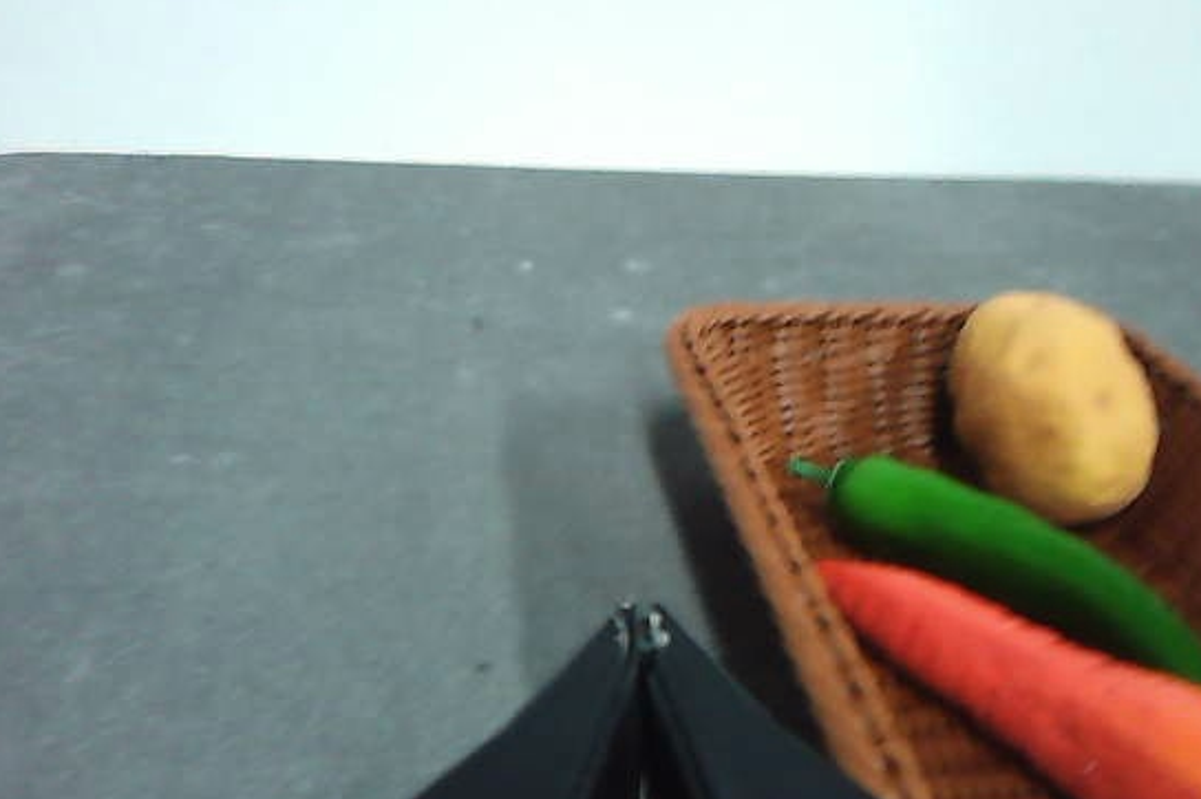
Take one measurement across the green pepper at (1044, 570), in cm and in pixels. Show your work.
True size: about 13.5 cm
Edge pixels: (788, 467), (1197, 633)
Size in the image = sqrt((1197 - 788)^2 + (633 - 467)^2) = 441 px
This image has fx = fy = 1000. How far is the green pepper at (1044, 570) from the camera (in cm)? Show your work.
Distance from the camera = focal length * true size / size in the image = 1000 * 13.5 / 441 = 30.6 cm
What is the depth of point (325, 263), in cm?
56.0
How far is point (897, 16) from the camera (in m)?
0.73
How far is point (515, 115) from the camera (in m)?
0.72
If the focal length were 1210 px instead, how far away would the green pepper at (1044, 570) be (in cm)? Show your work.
Distance from the camera = focal length * true size / size in the image = 1210 * 13.5 / 441 = 37.0 cm
